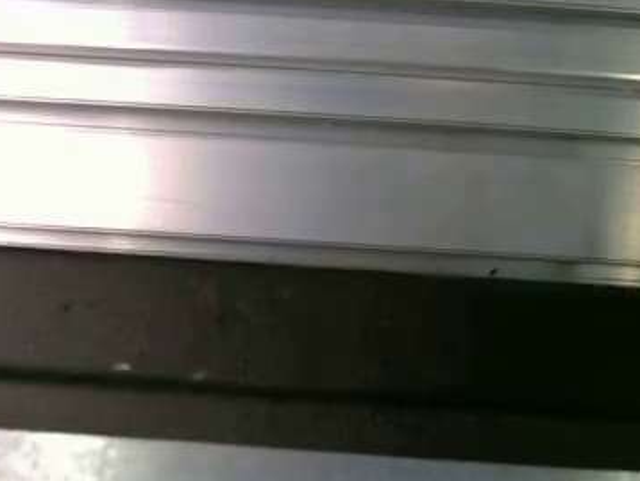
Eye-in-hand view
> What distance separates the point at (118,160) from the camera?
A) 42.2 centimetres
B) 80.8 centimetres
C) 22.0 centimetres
C) 22.0 centimetres
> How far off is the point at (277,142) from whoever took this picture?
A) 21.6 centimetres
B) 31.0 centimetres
A) 21.6 centimetres
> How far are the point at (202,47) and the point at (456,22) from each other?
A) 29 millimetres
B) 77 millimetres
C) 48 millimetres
B) 77 millimetres
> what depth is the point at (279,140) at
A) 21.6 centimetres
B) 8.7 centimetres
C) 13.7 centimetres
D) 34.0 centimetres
A) 21.6 centimetres
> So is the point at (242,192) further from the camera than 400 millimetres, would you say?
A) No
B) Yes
A) No
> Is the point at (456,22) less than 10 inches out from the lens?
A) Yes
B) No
A) Yes
